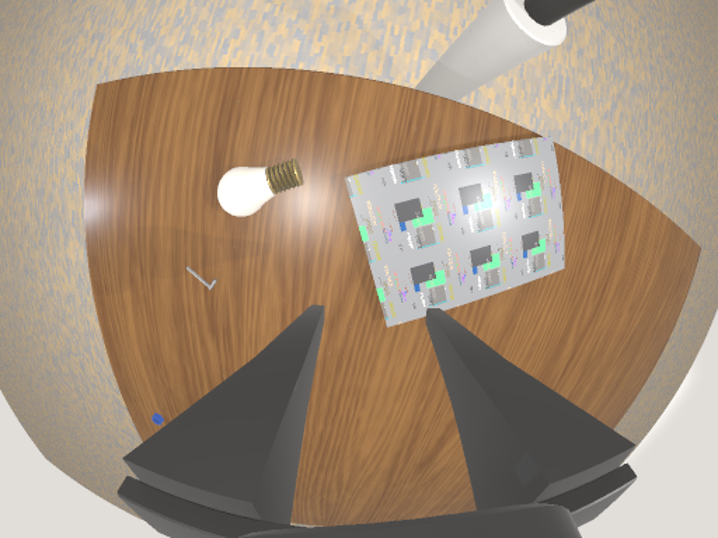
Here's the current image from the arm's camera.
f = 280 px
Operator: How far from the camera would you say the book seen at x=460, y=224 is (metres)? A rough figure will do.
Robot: 0.25 metres
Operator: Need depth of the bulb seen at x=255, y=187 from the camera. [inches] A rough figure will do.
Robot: 8 inches
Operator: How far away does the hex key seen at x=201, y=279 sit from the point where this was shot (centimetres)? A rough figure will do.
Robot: 27 centimetres
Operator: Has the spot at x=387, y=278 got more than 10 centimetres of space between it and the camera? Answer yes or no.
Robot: yes
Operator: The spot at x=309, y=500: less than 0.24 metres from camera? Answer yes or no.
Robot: no
